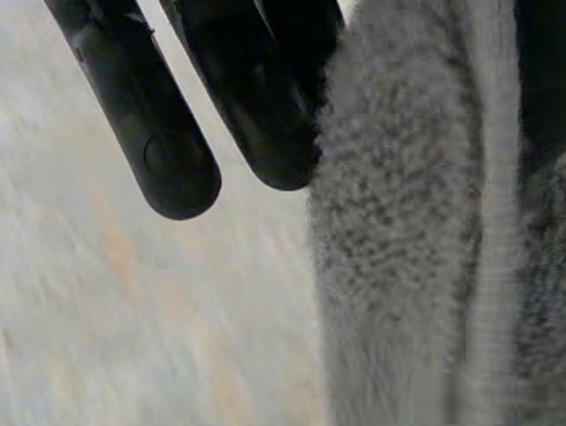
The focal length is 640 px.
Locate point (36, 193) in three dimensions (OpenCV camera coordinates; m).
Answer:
(-0.215, -0.017, 0.589)

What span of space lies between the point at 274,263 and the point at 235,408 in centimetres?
11.8

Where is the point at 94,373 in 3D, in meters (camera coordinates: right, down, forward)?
(-0.149, 0.128, 0.533)

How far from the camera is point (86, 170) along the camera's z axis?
58.5cm

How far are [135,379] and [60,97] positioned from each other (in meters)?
0.27

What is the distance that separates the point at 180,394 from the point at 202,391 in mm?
18

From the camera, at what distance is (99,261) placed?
559 mm

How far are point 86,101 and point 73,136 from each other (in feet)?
0.12

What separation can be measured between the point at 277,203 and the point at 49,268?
201 millimetres

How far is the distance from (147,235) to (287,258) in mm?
121

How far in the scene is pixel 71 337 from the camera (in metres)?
0.55

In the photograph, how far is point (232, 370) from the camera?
1.684 ft

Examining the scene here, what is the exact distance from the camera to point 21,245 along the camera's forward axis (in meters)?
0.58

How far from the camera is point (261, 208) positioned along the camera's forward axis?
0.55 m

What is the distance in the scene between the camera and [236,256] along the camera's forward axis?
53.8 centimetres

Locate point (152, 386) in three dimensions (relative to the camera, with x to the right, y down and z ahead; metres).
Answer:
(-0.101, 0.137, 0.521)

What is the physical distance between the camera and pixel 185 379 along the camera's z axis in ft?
1.70

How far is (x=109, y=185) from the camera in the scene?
22.71 inches
